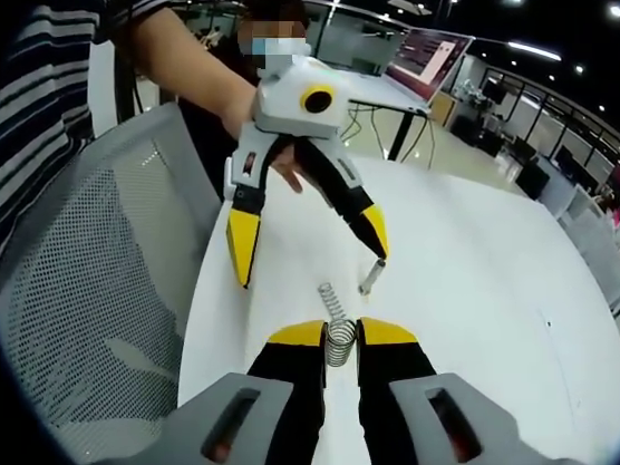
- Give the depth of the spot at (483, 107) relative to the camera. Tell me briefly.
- Roughly 345.3 cm.
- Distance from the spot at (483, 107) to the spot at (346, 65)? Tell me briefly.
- approx 317.4 cm
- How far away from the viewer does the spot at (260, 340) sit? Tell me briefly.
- Close to 21.9 cm.
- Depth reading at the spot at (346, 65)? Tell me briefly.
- Depth: 422.2 cm.
